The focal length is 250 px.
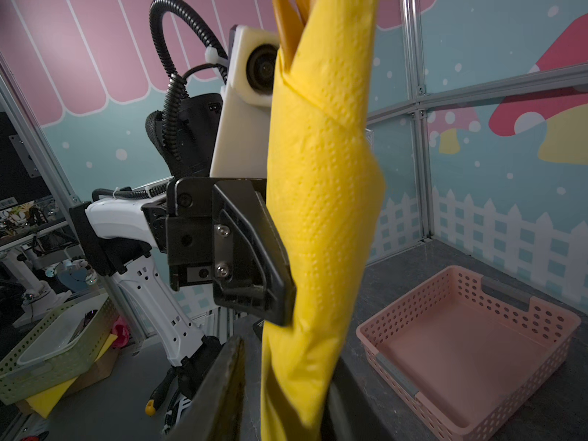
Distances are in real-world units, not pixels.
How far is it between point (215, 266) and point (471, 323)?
2.014ft

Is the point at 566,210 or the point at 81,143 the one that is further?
the point at 81,143

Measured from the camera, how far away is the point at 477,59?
23.06 inches

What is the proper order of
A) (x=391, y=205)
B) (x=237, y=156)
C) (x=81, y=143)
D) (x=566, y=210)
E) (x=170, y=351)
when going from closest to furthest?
(x=237, y=156) < (x=170, y=351) < (x=566, y=210) < (x=81, y=143) < (x=391, y=205)

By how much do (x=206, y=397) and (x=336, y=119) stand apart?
75mm

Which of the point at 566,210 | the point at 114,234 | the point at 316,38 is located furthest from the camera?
the point at 566,210

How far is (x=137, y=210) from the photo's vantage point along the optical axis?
1.067 feet

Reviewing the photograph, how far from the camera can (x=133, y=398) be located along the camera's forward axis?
1.899 ft

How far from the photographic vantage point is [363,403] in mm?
65

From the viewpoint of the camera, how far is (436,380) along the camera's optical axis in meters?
0.471

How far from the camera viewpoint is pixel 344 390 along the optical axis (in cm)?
6.8

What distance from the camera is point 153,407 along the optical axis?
20.59 inches

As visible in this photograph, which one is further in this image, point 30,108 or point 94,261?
point 30,108

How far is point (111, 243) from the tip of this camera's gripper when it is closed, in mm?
413

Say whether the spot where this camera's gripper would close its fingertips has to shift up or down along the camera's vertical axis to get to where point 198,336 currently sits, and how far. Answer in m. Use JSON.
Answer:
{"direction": "down", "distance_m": 0.162}

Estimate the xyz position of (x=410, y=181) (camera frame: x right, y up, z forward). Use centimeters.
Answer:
(39.6, 12.7, 86.6)

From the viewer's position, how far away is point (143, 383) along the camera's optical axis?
0.608 metres

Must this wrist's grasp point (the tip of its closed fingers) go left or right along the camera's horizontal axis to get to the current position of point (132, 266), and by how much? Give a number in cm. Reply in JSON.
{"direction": "left", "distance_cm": 27.4}

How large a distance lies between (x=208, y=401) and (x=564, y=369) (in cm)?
63.1

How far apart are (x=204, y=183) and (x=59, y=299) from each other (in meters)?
1.410

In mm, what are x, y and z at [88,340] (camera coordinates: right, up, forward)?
(-539, -295, 625)

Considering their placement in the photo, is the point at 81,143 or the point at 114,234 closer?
the point at 114,234

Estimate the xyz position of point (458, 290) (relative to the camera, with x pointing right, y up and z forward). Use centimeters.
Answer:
(37.8, -15.0, 59.7)

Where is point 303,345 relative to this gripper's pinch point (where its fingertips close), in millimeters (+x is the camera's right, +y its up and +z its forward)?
(9, 14, -25)

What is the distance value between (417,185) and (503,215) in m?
0.264

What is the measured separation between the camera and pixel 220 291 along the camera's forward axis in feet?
0.444

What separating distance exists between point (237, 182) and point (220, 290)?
0.057 metres
